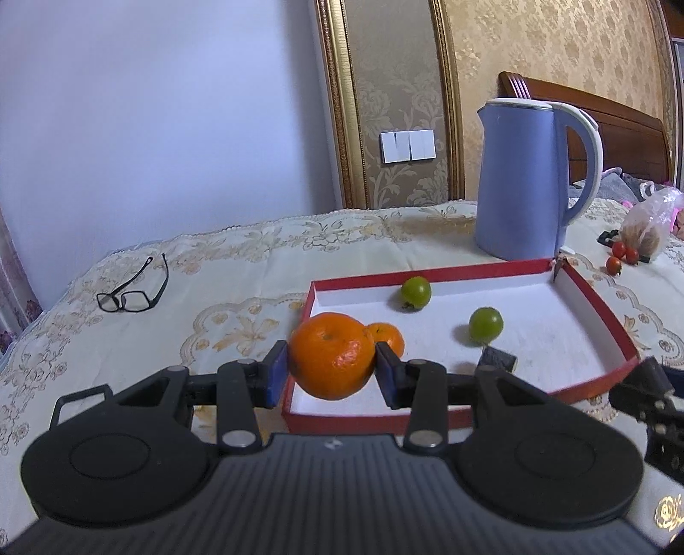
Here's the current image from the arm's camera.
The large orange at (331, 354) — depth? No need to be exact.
Somewhere near 12 centimeters.
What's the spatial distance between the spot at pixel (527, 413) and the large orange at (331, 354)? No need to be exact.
I get 8 centimeters.
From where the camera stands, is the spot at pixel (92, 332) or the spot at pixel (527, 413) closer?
The spot at pixel (527, 413) is closer.
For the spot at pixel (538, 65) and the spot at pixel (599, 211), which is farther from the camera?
The spot at pixel (538, 65) is deeper.
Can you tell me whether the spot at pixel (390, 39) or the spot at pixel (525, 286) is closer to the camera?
That would be the spot at pixel (525, 286).
